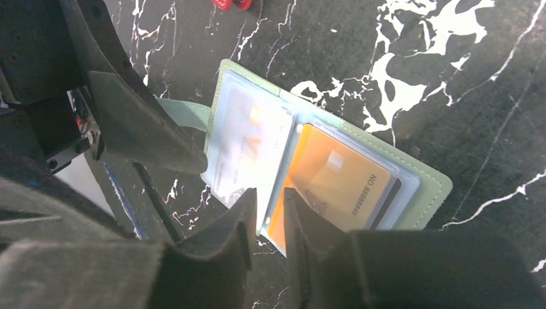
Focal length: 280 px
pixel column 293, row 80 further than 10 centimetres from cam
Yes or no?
yes

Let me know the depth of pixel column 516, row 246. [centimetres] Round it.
11 centimetres

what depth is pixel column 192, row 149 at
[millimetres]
176 millimetres

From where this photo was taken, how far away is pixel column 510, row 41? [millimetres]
100 millimetres

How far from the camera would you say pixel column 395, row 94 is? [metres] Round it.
0.13 metres

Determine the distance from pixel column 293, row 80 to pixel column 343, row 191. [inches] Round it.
3 inches

